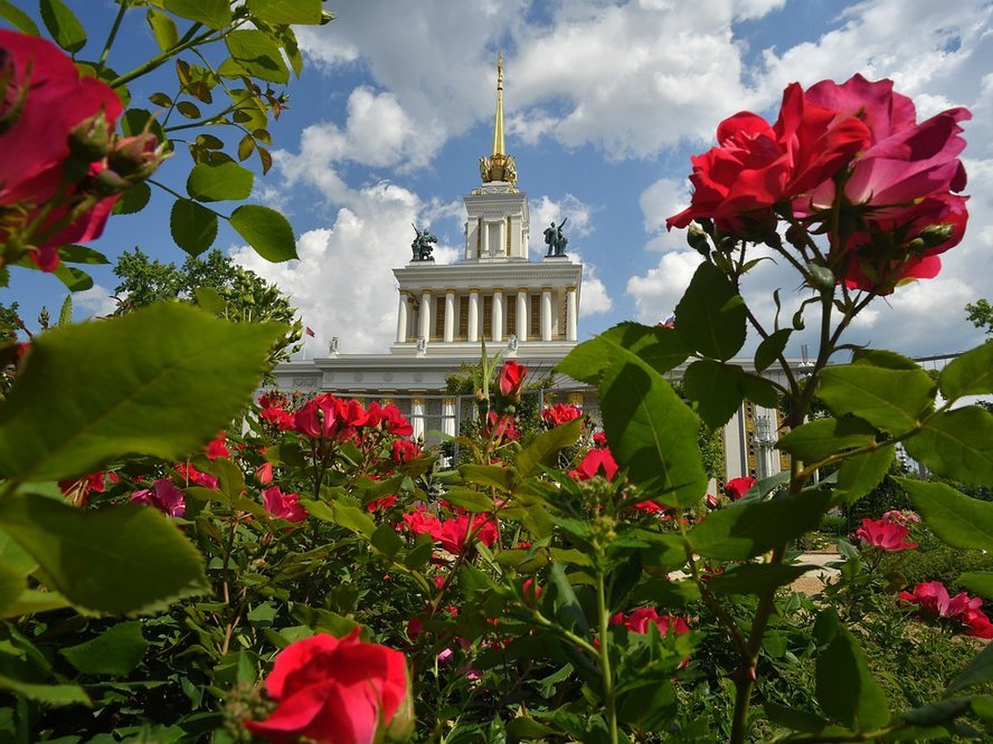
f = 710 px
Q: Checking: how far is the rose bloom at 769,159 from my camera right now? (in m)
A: 0.265
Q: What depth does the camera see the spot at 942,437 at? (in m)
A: 0.250
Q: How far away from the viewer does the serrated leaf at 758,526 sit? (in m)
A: 0.220
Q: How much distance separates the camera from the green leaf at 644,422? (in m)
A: 0.231
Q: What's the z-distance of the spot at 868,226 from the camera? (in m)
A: 0.278
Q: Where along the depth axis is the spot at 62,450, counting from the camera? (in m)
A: 0.150
